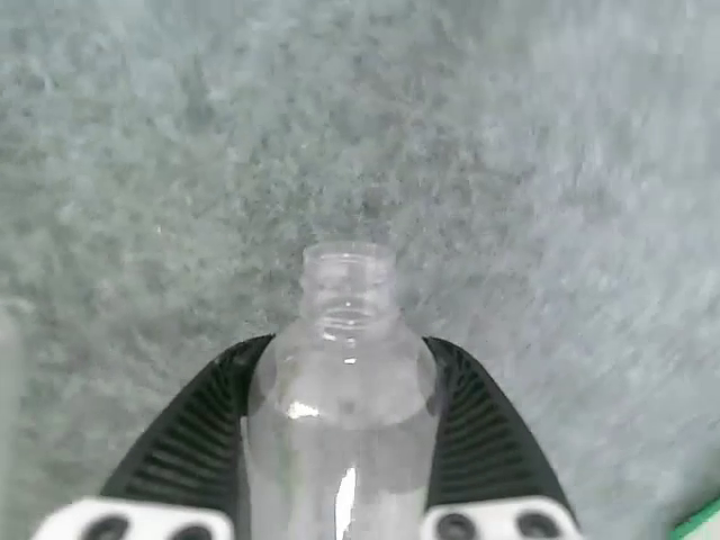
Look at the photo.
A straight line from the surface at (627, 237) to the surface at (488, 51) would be 2.8 in long.
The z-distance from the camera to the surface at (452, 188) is 5.7 in.
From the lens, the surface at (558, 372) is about 6.2 in away.
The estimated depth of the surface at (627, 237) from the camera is 6.2 in.
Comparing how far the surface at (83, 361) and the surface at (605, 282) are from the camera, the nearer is the surface at (83, 361).
